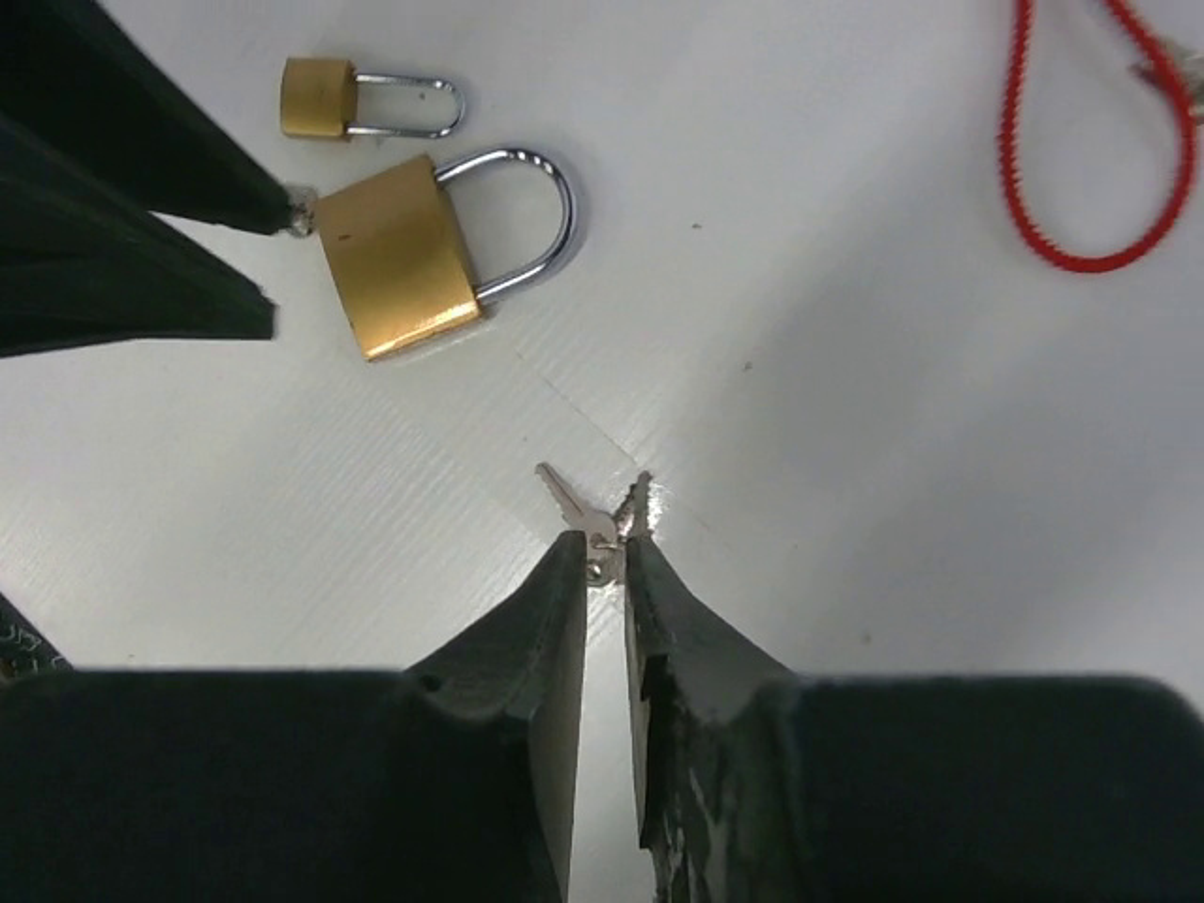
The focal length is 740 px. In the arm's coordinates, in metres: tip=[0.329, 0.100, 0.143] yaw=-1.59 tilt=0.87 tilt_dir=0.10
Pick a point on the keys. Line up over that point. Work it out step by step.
Keys: at (572, 503)
Spot straight below the gripper: (659, 503)
Error right in the image: about -0.034 m
Error up in the image: about -0.001 m
Image right, in the arm's axes = (cos(yaw), sin(yaw)) = (cos(-1.59), sin(-1.59)) = (-0.019, -1.000)
Image up, in the arm's axes = (-sin(yaw), cos(yaw)) = (1.000, -0.019)
Move = error right * image right + error up * image up = -0.034 * (-0.019, -1.000) + (-0.001) * (1.000, -0.019) = (0.000, 0.034) m
Goal = tip + move = (0.329, 0.100) + (0.000, 0.034) = (0.329, 0.134) m
Distance to move = sqrt(0.000^2 + 0.034^2) = 0.034 m
Already lined up (within 0.02 m)? 0.034 >= 0.02, so no
